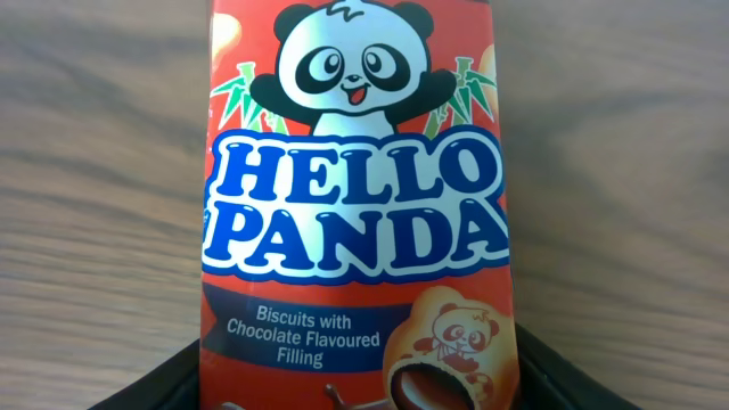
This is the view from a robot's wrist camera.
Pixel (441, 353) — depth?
6.4 centimetres.
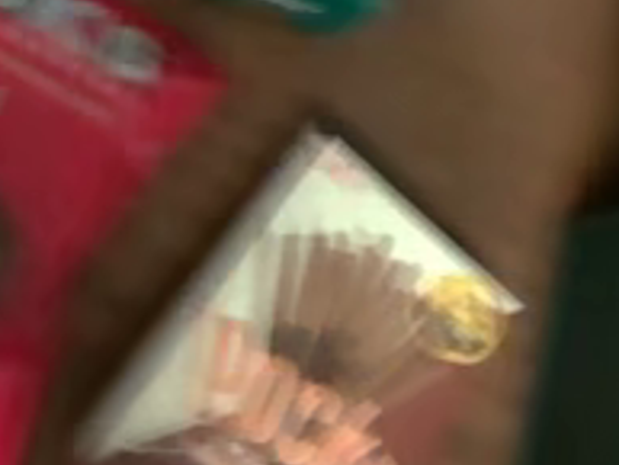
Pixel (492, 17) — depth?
33.7 centimetres.
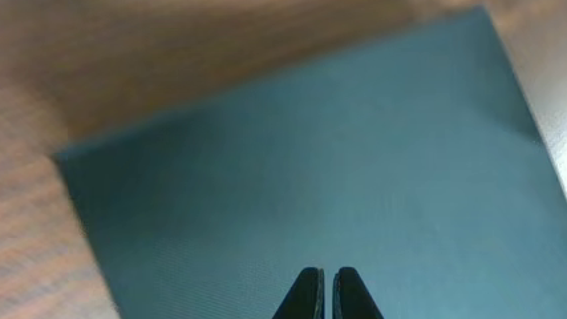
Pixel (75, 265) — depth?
22.0 centimetres.
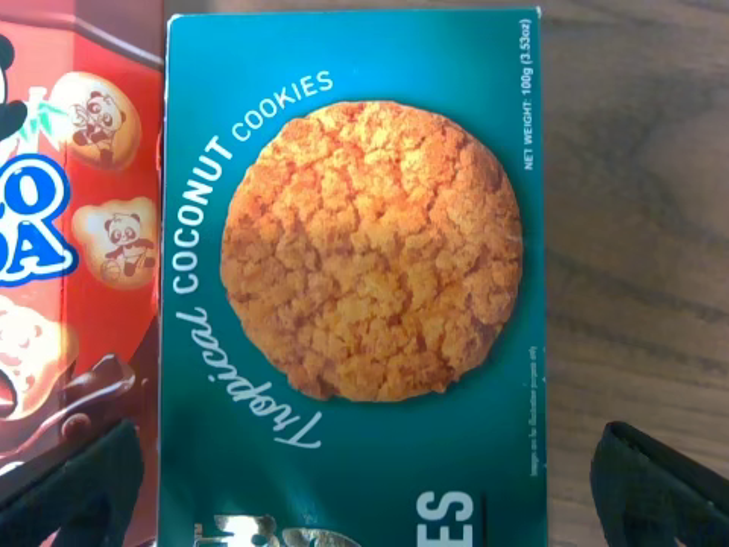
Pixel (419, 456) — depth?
9.5 centimetres.
